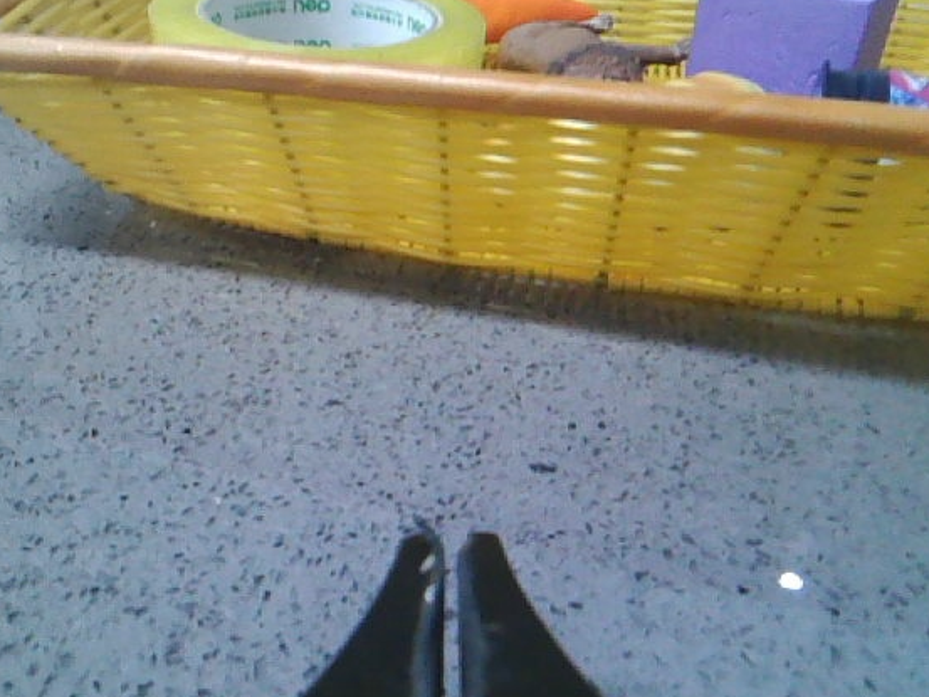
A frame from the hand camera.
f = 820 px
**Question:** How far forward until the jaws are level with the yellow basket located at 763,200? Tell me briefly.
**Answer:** Approximately 103 mm.

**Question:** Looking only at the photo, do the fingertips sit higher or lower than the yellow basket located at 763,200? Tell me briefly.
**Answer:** The fingertips are lower in the photo.

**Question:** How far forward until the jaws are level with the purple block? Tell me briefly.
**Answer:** Approximately 234 mm.

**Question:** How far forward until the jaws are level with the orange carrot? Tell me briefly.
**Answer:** Approximately 318 mm.

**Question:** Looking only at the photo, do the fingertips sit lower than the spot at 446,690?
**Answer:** No.

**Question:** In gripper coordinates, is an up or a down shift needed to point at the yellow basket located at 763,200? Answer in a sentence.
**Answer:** Move up.

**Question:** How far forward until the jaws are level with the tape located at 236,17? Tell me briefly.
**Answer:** Approximately 227 mm.

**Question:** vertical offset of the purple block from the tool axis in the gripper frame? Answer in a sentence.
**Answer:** That's 79 mm up, gripper frame.

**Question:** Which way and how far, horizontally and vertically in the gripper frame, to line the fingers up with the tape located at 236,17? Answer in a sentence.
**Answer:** It's 73 mm left and 85 mm up.

